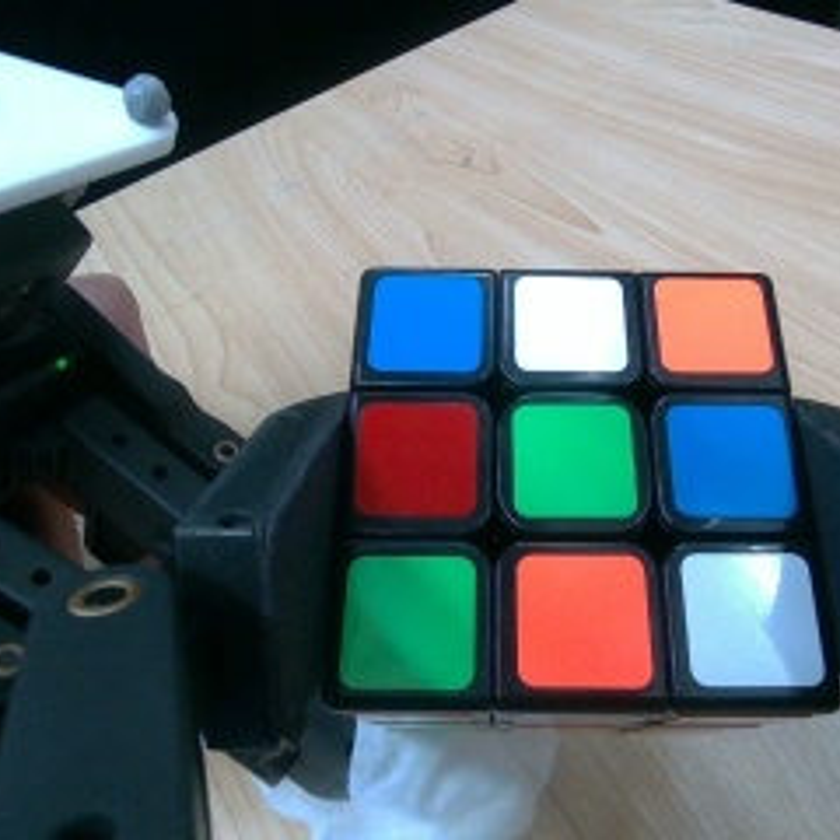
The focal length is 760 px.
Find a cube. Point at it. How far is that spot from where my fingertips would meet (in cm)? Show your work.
Where the fingertips would meet: at (548, 464), depth ≈ 11.2 cm
Cube: at (572, 463), depth ≈ 8.1 cm
Ahead = object depth - fingertip depth = 8.1 - 11.2 = -3.1 cm
Right of the fingertips ≈ 0.0 cm
Down from the fingertips ≈ -0.2 cm
Total distance = sqrt(ahead^2 + right^2 + down^2) = sqrt((-3.1)^2 + 0.0^2 + (-0.2)^2) = 3.1 cm
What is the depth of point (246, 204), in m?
0.383
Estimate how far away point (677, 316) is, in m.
0.089
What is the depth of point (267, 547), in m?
0.061
